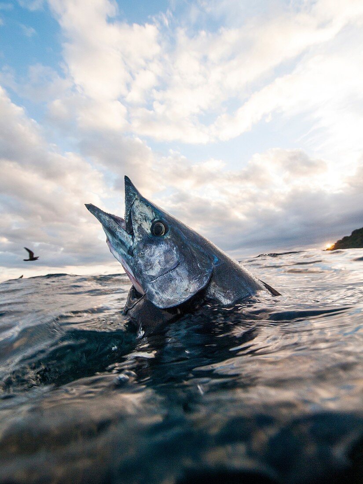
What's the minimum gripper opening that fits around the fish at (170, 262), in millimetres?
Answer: 182 millimetres
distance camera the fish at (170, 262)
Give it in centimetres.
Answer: 50.3 centimetres
